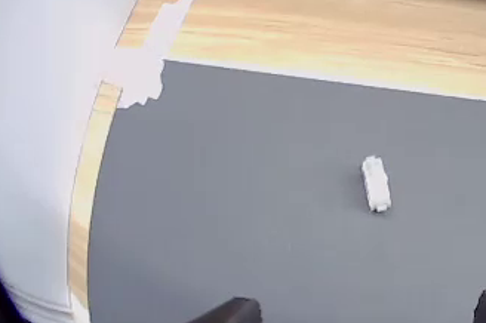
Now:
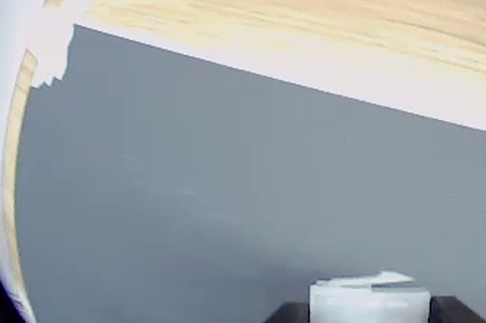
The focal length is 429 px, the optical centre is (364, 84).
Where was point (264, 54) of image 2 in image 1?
[321, 69]
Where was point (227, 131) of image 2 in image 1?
[305, 114]
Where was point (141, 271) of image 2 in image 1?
[245, 216]
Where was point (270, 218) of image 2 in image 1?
[338, 159]
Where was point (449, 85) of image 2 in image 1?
[429, 75]
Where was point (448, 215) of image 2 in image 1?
[438, 144]
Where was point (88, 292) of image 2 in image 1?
[186, 255]
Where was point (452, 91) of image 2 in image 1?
[431, 78]
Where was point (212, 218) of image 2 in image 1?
[300, 166]
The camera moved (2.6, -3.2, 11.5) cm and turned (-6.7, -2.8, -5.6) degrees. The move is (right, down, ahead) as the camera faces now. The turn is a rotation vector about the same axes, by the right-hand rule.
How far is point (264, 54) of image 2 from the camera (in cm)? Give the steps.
In image 1: (321, 69)
Lens distortion: small
Corrected for the turn = (321, 69) rotated by (6.7, 2.8, 5.6) degrees = (346, 15)
Parallax in x = 346 - 264 = 82 px
Pixels from centre = 346 - 364 = -18 px
Depth = (focal length * move right - pixels from centre * move ahead) / parallax = (429 * 2.6 - (-18) * 11.5) / 82 = (1115.4 - (-207)) / 82 = 1322.4 / 82 = 16.1 cm
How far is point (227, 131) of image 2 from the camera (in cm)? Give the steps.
In image 1: (305, 114)
Lens distortion: too large to triangulate
Depth ≈ 14.5 cm
